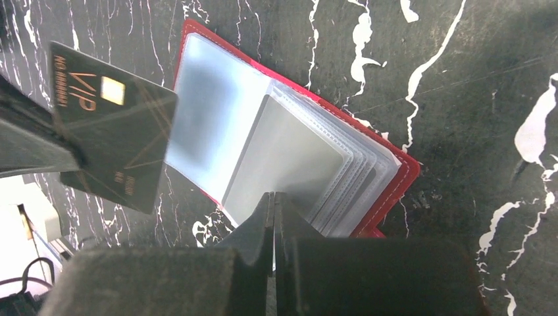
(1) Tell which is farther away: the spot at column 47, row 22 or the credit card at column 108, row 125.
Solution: spot at column 47, row 22
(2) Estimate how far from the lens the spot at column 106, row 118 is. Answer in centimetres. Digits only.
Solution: 13.1
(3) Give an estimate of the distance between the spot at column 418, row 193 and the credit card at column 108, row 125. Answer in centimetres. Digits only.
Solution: 14.7
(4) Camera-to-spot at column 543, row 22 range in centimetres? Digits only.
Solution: 9.2
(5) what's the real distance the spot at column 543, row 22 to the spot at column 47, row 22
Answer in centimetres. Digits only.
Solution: 42.7
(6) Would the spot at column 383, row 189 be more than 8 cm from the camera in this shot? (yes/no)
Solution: Yes.
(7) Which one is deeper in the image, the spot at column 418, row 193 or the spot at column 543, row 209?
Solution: spot at column 418, row 193
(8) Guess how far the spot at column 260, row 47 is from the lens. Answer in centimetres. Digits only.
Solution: 15.8
